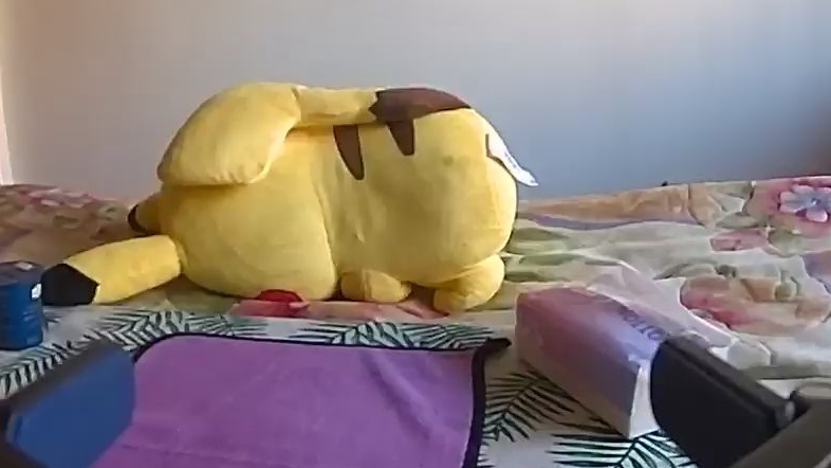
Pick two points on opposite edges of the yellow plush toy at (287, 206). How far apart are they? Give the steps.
Physical span ≈ 21.0 cm
Endpoints: (286, 290), (290, 86)
Span in pixels = sqrt((290 - 286)^2 + (290 - 86)^2) = 204 px
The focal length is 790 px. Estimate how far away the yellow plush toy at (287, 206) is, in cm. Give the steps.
Depth = focal length * physical span / span in pixels = 790 * 21.0 / 204 = 81.3 cm
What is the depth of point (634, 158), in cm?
172.7
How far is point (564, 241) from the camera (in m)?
0.92
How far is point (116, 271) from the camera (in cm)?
73.6
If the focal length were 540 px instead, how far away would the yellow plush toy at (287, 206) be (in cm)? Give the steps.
Depth = focal length * physical span / span in pixels = 540 * 21.0 / 204 = 55.6 cm
